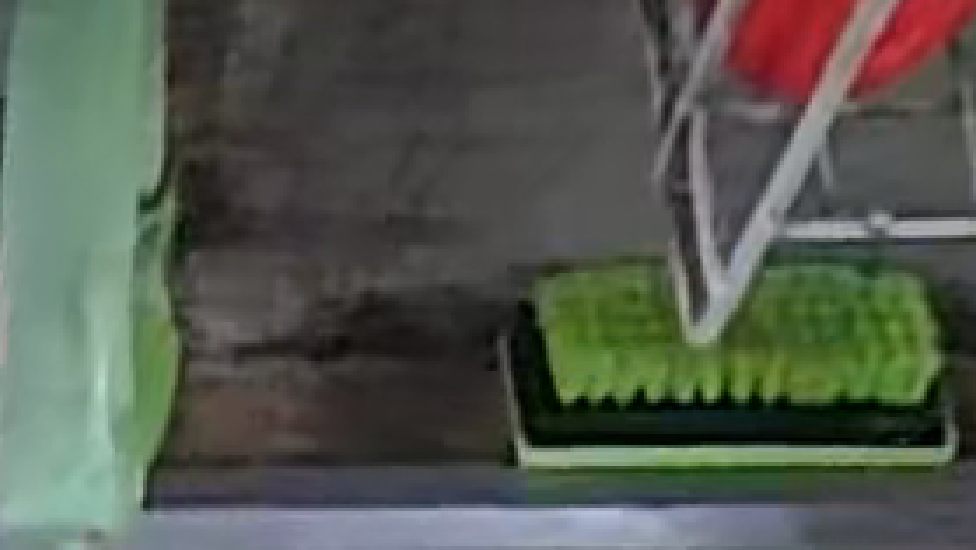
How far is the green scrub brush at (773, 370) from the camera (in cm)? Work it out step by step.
Edge pixels: (503, 367), (949, 367)
Actual size parallel to the image plane ≈ 13.9 cm
Size in pixels = 949 - 503 = 446 px
Focal length ≈ 2510 px
Distance from the camera = focal length · actual size / size in pixels = 2510 · 13.9 / 446 = 78.2 cm
